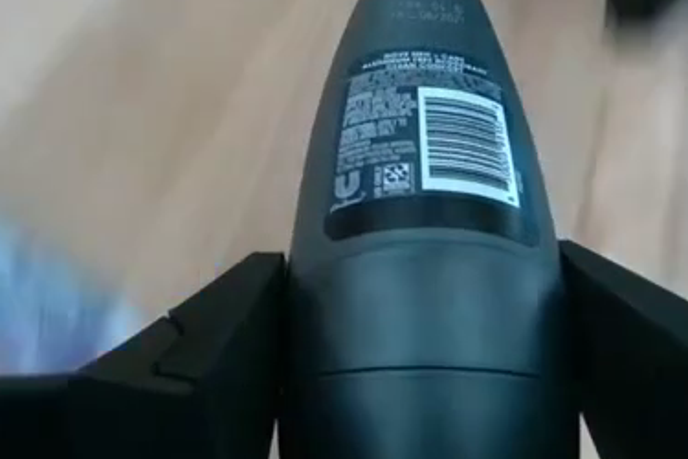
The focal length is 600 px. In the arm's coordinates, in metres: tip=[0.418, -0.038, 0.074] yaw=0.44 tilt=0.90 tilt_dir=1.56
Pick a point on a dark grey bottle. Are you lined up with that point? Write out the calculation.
Dark grey bottle: pixel (428, 180)
Spot straight below the gripper: (421, 263)
Offset right in the picture ≈ -0.013 m
Offset up in the picture ≈ 0.005 m
Picture right, in the arm's axes = (cos(yaw), sin(yaw)) = (cos(0.44), sin(0.44)) = (0.905, 0.426)
Picture up, in the arm's axes = (-sin(yaw), cos(yaw)) = (-0.426, 0.905)
Move = offset right × picture right + offset up × picture up = -0.013 × (0.905, 0.426) + 0.005 × (-0.426, 0.905) = (-0.014, -0.001) m
Target = tip + move = (0.418, -0.038) + (-0.014, -0.001) = (0.404, -0.039) m
Distance to move = √((-0.014)² + (-0.001)²) = 0.014 m
Lined up (within 0.02 m)? 0.014 < 0.02, so yes
